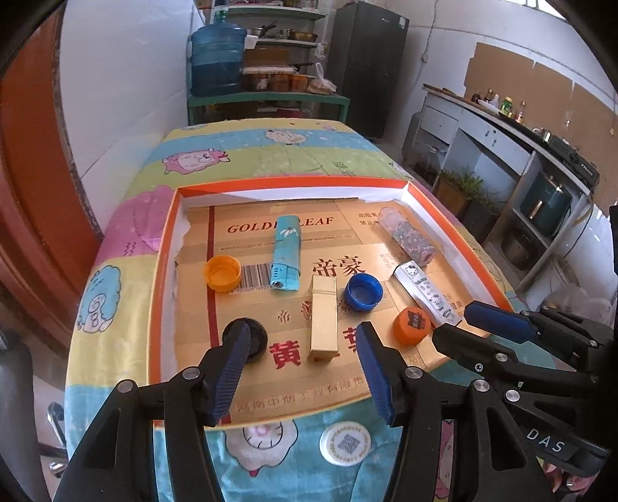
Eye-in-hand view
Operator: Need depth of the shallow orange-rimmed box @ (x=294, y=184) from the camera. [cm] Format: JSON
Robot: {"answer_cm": 26.4}
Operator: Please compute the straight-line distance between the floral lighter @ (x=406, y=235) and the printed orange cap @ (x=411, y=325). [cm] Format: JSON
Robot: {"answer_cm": 10.5}
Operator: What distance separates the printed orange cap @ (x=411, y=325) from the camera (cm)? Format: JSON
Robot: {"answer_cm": 16.7}
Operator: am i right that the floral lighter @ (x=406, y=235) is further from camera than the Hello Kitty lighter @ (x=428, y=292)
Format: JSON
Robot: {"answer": true}
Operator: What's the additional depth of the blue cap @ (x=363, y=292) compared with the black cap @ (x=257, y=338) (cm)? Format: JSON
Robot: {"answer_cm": 4.3}
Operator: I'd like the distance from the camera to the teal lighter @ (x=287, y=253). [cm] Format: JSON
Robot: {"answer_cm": 19.9}
